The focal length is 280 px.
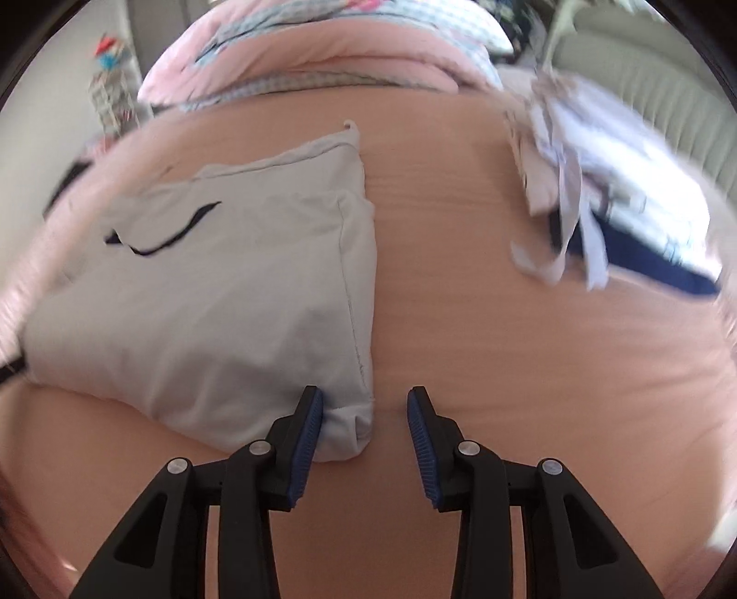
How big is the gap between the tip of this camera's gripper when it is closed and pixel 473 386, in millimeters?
52

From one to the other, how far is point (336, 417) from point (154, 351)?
105mm

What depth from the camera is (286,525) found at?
0.101m

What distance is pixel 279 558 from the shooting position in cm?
9.1

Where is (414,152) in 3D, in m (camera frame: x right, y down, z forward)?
(0.050, -0.185, 0.269)

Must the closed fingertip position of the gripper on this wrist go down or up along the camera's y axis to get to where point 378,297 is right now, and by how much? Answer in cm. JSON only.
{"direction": "up", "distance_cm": 5.0}

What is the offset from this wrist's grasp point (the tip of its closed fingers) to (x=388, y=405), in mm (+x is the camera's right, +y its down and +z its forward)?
(8, 3, 2)

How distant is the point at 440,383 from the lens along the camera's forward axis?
135 millimetres

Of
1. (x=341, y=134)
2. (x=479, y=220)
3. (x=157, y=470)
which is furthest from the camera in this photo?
(x=341, y=134)

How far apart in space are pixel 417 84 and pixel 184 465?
70.2cm

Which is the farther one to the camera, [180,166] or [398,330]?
[180,166]

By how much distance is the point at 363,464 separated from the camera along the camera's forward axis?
116 mm

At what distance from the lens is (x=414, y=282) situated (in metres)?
0.170

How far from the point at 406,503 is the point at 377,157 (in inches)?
11.69

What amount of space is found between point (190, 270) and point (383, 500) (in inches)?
7.23

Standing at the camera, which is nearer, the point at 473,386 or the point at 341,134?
the point at 473,386

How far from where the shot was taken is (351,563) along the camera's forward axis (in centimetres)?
9.0

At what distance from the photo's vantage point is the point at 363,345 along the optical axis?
130 mm

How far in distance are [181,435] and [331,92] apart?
2.188ft

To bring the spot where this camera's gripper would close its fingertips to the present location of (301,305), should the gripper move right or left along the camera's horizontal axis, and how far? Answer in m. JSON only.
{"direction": "left", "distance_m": 0.032}

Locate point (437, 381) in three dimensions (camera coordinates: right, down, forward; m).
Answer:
(0.034, 0.029, 0.136)

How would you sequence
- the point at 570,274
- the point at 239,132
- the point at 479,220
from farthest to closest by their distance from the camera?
the point at 239,132 → the point at 479,220 → the point at 570,274

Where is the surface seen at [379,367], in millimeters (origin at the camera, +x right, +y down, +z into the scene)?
(5, 23, 142)

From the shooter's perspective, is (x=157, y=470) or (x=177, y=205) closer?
(x=157, y=470)

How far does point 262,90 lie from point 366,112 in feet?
1.361

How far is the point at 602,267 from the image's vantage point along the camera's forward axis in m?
0.159

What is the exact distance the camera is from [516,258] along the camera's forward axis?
17.9cm
